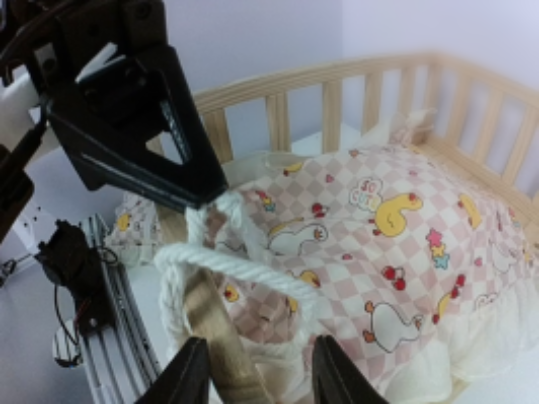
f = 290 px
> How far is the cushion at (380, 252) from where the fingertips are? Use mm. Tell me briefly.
About 175 mm from the cushion at (380, 252).
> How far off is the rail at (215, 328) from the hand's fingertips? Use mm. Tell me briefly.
20 mm from the fingertips.
